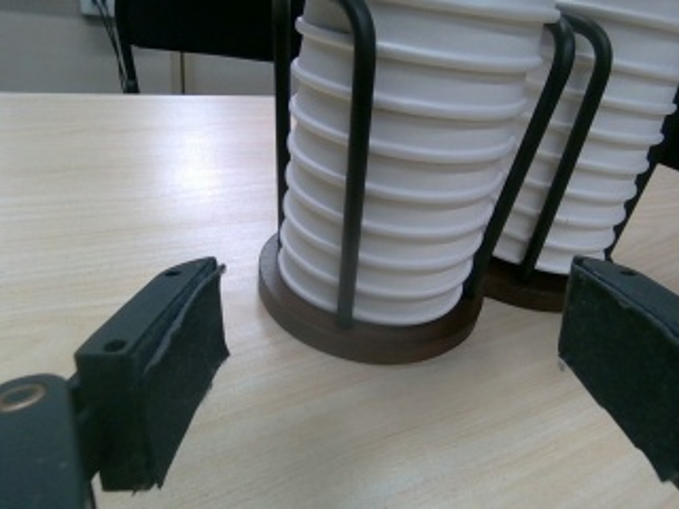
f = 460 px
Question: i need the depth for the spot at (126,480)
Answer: 7.0 centimetres

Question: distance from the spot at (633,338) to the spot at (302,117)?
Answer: 12.3 centimetres

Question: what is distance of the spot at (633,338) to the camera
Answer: 7.6 centimetres

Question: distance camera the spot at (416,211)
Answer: 16.0 centimetres

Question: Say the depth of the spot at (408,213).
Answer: 16.1 centimetres

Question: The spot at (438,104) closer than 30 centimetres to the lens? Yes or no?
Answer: yes

